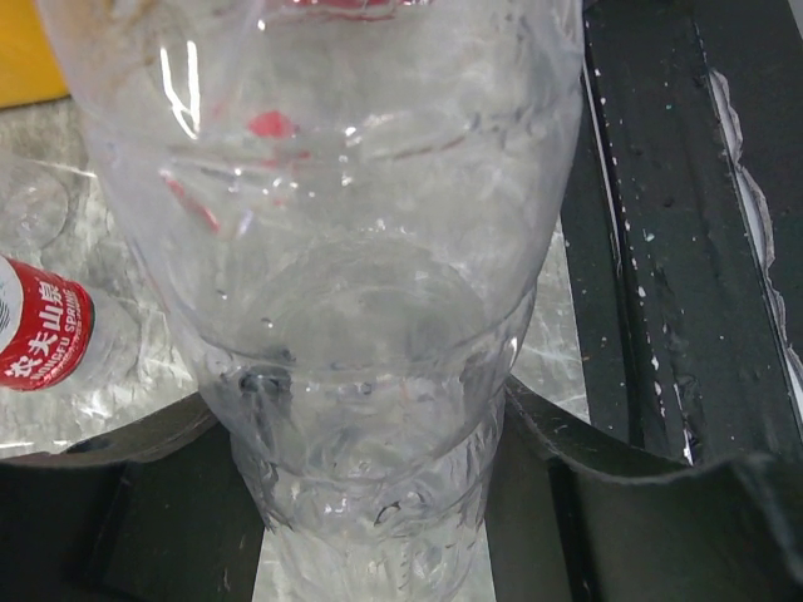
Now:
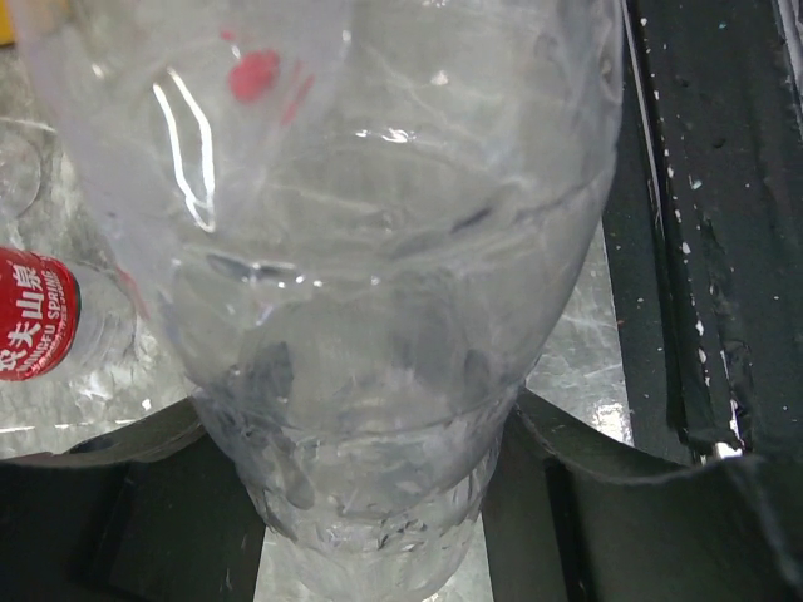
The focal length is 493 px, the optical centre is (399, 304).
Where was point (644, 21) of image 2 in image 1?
[603, 101]
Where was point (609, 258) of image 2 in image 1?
[574, 300]
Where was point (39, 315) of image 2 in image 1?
[57, 327]
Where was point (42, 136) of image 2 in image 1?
[72, 178]
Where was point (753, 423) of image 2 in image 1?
[705, 451]
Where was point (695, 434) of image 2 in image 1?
hidden
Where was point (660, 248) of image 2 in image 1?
[621, 293]
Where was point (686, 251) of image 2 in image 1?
[642, 294]
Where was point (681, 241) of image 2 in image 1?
[638, 285]
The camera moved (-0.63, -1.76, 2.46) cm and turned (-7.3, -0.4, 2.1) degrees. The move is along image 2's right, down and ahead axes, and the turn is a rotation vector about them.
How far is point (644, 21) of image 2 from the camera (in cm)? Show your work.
In image 1: (603, 101)
Lens distortion: small
With the camera's turn undone = (603, 101) rotated by (7.3, 0.4, -2.1) degrees = (611, 14)
Shift in x = 611 − 644 = -33 px
Pixels from centre = 611 − 399 = 212 px
Depth = (focal length × move right − pixels from centre × move ahead) / shift = (493 × (-0.63) − 212 × 2.46) / (-33) = (-310.59 − 521.52) / (-33) = -832.11 / (-33) = 25.2 cm
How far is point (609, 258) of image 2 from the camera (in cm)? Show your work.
In image 1: (574, 300)
Lens distortion: small
With the camera's turn undone = (574, 300) rotated by (7.3, 0.4, -2.1) degrees = (578, 230)
Shift in x = 578 − 609 = -31 px
Pixels from centre = 578 − 399 = 179 px
Depth = (focal length × move right − pixels from centre × move ahead) / shift = (493 × (-0.63) − 179 × 2.46) / (-31) = (-310.59 − 440.34) / (-31) = -750.93 / (-31) = 24.2 cm
